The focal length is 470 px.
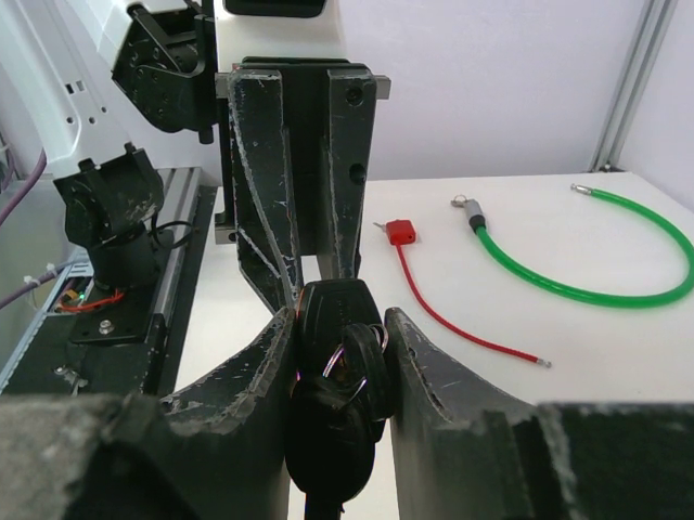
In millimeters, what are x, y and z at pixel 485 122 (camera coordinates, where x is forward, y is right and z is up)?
(799, 237, 235)

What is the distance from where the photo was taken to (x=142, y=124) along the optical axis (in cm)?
72.3

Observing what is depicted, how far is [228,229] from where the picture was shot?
249mm

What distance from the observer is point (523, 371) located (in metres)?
0.430

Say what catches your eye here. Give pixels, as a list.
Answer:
- thin red cable (435,314)

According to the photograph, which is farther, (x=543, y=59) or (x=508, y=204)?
(x=543, y=59)

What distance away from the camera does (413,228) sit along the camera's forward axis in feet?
1.975

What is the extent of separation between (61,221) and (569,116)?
2.706 ft

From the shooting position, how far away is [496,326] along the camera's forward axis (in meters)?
0.479

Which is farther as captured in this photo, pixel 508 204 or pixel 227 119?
pixel 508 204

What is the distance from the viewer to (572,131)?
830 mm

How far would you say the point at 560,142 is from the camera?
2.749 ft

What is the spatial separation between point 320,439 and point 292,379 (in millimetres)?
15

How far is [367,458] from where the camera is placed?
0.343ft

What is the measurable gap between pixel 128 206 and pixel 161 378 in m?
0.164

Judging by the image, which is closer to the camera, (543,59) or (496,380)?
(496,380)

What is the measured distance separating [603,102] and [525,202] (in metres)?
0.276

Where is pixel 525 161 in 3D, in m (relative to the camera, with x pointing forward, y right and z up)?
(0.851, 0.325, 0.179)
